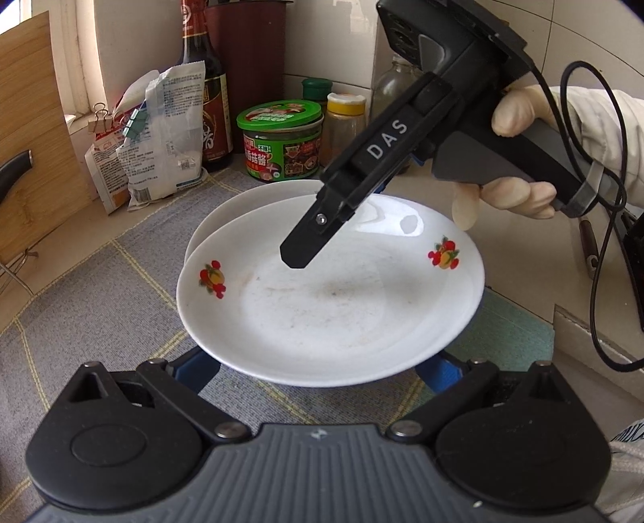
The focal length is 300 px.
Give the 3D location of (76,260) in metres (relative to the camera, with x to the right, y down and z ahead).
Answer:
(-0.263, -0.010, 0.248)

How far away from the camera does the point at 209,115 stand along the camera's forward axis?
310mm

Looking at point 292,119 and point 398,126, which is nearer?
point 398,126

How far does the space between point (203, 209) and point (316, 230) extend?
8.16 inches

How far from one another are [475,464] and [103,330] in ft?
0.851

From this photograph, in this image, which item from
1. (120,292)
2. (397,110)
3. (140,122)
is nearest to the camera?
(397,110)

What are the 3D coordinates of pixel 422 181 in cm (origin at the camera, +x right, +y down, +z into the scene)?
(13.8, -11.8, 37.3)

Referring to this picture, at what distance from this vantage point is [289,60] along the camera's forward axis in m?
0.372

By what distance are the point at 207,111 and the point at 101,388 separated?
1.093ft

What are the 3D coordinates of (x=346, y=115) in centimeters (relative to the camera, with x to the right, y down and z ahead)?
(3.3, -18.5, 32.6)

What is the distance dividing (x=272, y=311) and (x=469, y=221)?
131 millimetres

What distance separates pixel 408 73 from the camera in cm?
28.9

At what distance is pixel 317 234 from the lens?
0.149 meters

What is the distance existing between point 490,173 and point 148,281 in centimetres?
27.6

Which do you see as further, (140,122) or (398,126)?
(140,122)

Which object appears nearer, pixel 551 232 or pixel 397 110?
pixel 397 110

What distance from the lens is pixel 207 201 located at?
1.040 ft

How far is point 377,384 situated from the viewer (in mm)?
185

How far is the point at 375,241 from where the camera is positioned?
0.212 meters

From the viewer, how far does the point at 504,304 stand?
23.3 centimetres

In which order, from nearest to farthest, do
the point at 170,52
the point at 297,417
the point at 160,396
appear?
1. the point at 160,396
2. the point at 297,417
3. the point at 170,52

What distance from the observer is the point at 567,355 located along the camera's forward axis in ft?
0.817

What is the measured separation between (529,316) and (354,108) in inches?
11.64
